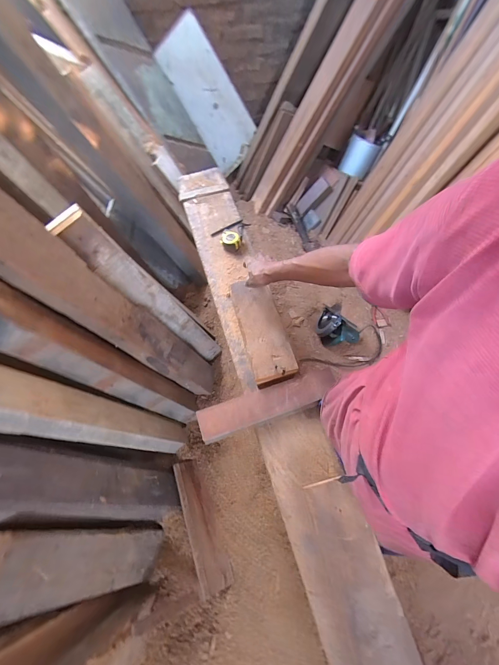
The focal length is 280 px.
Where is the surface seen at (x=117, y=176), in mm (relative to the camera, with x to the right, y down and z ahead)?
(-477, -564, 999)

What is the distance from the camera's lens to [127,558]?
29.29 inches

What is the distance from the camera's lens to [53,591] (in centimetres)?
55.3

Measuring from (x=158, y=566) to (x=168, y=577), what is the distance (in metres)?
0.048

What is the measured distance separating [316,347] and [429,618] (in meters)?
1.117

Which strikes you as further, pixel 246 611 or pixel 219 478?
pixel 219 478

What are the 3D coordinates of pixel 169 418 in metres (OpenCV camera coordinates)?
(-0.315, 0.339, 1.086)

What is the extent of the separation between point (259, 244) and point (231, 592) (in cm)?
157.2

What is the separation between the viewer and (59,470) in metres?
0.634

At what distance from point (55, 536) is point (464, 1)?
2620 mm

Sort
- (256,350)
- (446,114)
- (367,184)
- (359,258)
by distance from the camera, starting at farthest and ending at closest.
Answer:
1. (367,184)
2. (446,114)
3. (256,350)
4. (359,258)

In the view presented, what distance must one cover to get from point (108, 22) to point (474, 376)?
153.0 centimetres

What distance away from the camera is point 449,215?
21.2 cm

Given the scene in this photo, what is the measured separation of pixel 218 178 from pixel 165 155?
44.3 cm

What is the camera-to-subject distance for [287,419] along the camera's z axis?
71.8 cm

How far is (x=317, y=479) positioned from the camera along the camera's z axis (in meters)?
0.660

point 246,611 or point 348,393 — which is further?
point 246,611

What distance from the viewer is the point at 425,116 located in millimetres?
1207

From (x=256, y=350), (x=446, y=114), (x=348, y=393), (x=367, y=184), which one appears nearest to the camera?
(x=348, y=393)

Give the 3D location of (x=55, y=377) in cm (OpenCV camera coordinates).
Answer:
(-48.2, 11.2, 68.7)

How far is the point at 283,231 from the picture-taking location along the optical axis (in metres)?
1.701

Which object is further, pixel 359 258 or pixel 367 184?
pixel 367 184

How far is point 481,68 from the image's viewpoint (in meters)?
1.052
